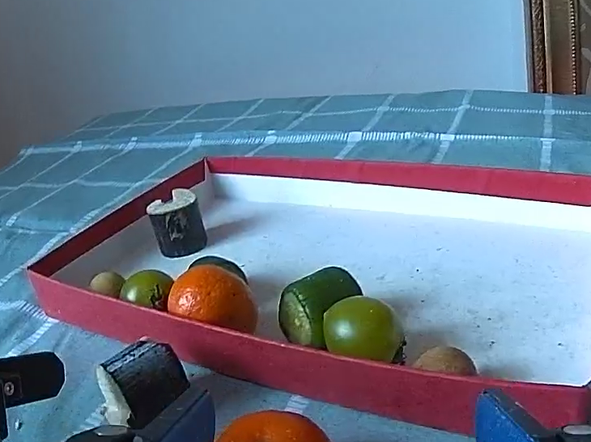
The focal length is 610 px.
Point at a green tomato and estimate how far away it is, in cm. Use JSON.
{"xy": [363, 327], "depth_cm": 25.2}
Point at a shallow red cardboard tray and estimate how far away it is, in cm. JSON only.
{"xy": [435, 400], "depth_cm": 22.0}
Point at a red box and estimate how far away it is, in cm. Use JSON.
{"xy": [543, 236], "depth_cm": 35.0}
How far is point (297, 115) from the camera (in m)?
0.68
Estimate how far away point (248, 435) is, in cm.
19.9
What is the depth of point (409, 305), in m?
0.31
